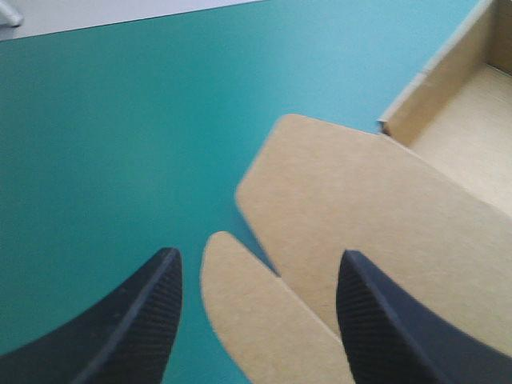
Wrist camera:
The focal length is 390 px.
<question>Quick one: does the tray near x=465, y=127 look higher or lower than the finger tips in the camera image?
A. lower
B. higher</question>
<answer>B. higher</answer>
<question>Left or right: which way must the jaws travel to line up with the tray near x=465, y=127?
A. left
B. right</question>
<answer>B. right</answer>
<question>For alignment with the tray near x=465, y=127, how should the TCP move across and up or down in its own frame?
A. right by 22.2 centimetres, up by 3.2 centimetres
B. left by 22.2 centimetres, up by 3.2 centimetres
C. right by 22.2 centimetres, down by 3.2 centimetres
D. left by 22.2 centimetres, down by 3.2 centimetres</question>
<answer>C. right by 22.2 centimetres, down by 3.2 centimetres</answer>
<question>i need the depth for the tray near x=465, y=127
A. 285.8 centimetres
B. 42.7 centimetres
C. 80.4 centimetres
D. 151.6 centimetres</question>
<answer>B. 42.7 centimetres</answer>
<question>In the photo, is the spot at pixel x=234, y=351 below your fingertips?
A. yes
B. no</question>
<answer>A. yes</answer>
